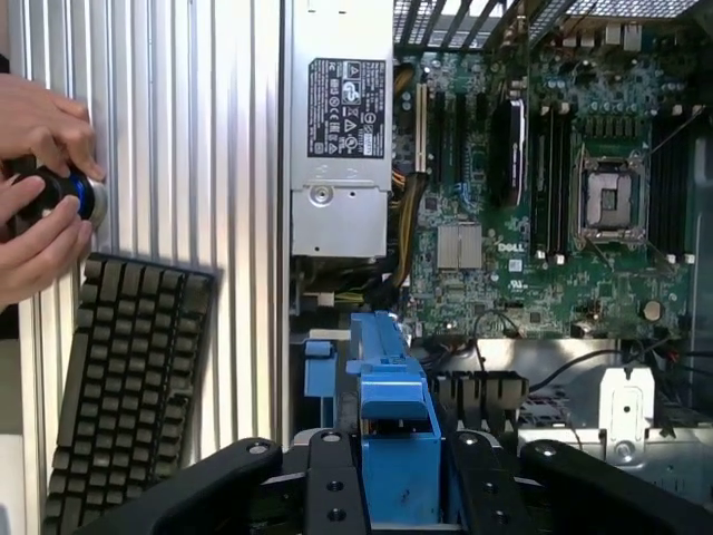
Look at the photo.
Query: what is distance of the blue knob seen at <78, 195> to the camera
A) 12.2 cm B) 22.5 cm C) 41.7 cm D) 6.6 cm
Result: C
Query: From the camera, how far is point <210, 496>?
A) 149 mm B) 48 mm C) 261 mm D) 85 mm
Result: D
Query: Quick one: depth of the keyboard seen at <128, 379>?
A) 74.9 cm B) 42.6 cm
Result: B
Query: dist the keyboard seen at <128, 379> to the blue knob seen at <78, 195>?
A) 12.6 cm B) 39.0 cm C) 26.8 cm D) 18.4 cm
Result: D
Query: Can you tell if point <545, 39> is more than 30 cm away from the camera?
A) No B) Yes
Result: B
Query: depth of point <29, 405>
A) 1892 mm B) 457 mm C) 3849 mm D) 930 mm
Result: B
